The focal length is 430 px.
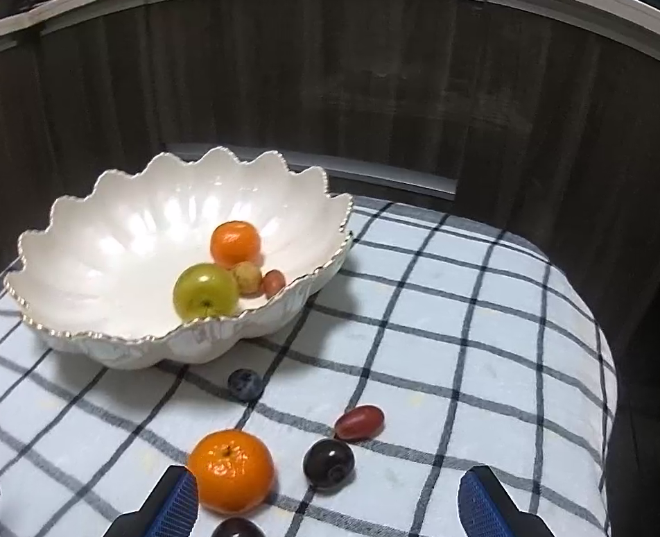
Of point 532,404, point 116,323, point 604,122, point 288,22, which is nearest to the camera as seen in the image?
point 532,404

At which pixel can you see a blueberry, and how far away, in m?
[245,384], 0.255 m

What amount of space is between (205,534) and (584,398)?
0.872 ft

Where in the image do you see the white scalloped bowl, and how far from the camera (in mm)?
(80,263), 348 mm

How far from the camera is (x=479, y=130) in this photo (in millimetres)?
620

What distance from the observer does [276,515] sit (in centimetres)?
19.4

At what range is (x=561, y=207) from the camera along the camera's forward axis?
0.63 m

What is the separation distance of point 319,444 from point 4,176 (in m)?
1.01

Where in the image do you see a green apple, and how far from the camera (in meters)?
(206, 290), 0.281 meters

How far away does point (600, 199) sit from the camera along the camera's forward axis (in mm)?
594

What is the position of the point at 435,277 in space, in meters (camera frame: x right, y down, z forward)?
(0.093, 0.006, 0.373)

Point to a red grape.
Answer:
(273,282)

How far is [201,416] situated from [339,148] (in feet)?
1.86

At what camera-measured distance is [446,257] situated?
1.305ft

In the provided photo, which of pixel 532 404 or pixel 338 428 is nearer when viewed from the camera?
pixel 338 428

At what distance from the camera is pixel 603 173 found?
1.875 ft

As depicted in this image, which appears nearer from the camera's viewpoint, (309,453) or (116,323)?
(309,453)

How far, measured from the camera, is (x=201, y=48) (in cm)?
68.1

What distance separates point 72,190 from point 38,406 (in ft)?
3.06

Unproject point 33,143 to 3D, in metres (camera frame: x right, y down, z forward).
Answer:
(-0.722, -0.351, 0.850)

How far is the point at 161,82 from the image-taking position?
2.430 feet
